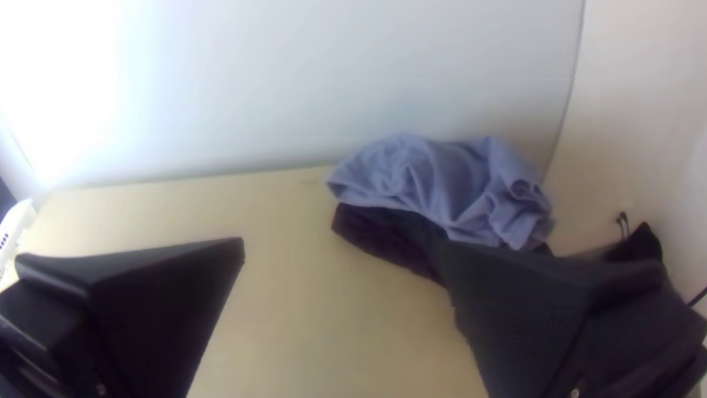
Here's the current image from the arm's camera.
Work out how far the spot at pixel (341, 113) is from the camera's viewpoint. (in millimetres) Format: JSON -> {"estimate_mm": 623}
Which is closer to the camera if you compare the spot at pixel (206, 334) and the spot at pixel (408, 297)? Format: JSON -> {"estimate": "spot at pixel (206, 334)"}
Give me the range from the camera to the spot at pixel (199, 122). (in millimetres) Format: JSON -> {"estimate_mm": 622}
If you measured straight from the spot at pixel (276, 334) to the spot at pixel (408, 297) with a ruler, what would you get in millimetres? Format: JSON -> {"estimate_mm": 174}
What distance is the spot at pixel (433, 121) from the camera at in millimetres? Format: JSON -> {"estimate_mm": 641}
